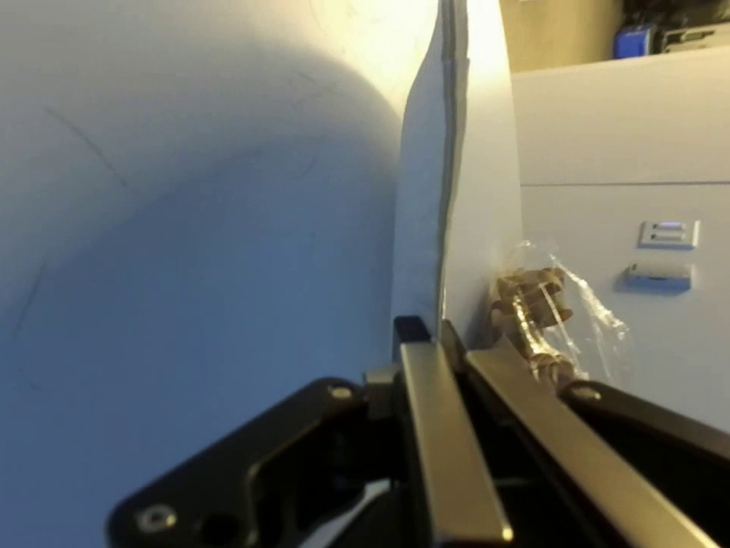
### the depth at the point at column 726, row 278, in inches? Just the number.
44.8

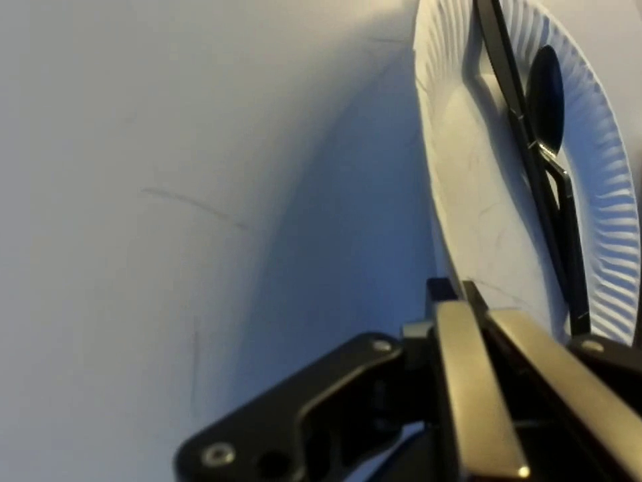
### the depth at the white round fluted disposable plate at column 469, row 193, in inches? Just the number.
8.2

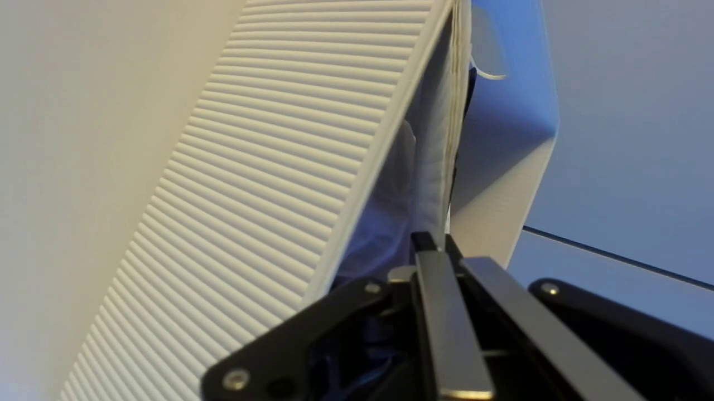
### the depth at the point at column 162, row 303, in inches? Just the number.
8.9

